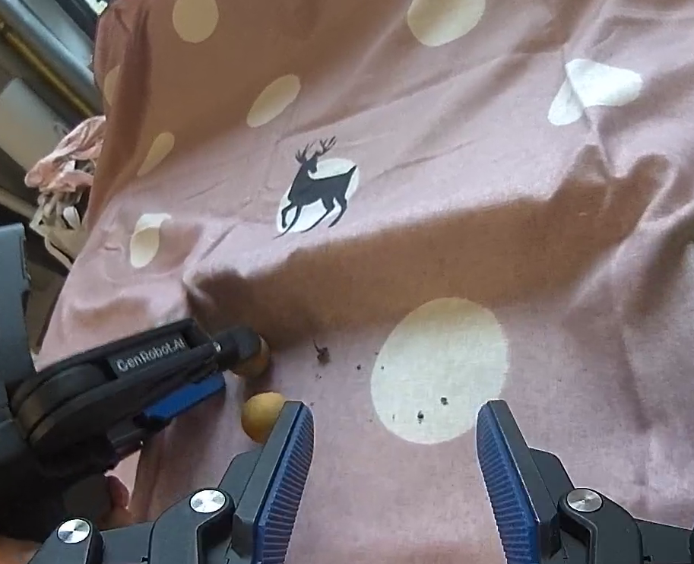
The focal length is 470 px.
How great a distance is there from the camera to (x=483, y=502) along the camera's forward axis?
0.162m

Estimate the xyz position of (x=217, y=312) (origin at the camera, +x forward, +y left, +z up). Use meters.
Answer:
(0.282, 0.080, -0.019)

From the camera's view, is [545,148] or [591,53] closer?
[545,148]

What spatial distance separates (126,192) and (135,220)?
9.3cm

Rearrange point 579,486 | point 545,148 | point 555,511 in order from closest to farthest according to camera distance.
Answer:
point 555,511, point 579,486, point 545,148

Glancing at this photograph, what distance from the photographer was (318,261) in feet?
0.801

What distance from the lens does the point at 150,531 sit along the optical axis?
0.231 feet

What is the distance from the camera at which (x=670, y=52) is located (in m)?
0.215

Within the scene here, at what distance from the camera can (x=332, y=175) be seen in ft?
1.074

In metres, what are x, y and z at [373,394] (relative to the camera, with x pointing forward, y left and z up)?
(0.218, -0.012, -0.053)

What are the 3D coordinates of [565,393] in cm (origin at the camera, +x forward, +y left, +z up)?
(16.6, -8.5, -4.4)

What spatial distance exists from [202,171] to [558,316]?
37.4 centimetres

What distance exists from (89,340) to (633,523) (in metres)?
0.440

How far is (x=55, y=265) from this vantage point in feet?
4.039

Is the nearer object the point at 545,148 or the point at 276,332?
the point at 545,148

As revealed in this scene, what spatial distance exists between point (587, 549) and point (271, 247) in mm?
247

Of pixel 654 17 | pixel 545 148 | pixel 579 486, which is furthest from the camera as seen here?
pixel 654 17

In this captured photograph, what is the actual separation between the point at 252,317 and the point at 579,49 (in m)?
0.263

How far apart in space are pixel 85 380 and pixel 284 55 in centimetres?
42.3

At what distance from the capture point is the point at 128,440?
0.705 feet

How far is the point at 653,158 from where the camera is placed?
16.1 centimetres

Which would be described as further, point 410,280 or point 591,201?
point 410,280

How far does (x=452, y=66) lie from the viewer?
317 millimetres
